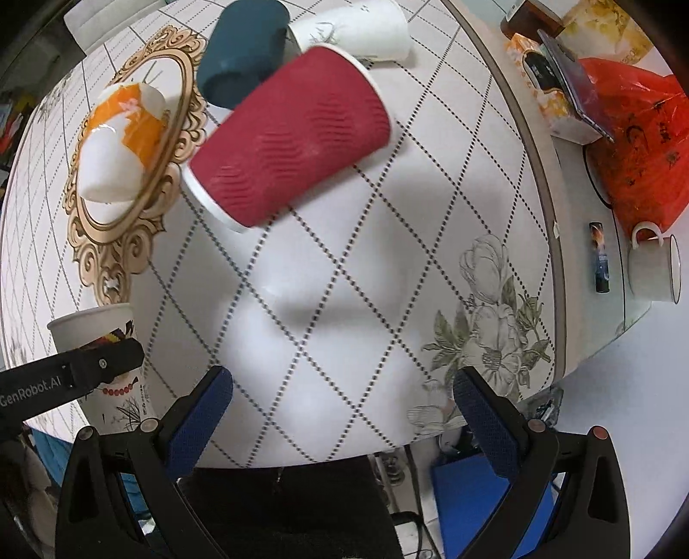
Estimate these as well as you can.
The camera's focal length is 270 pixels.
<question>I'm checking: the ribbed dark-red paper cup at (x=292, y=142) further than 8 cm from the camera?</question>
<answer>Yes</answer>
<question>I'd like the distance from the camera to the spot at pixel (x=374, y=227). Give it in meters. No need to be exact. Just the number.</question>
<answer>0.19</answer>
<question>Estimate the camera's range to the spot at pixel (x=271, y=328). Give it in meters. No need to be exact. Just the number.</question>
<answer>0.19</answer>
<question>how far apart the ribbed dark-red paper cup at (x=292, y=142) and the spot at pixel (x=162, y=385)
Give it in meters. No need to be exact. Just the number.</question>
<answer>0.22</answer>
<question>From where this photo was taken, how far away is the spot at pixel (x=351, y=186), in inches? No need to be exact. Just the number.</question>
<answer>8</answer>
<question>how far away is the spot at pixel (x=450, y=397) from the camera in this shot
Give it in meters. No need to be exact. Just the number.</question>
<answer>0.20</answer>
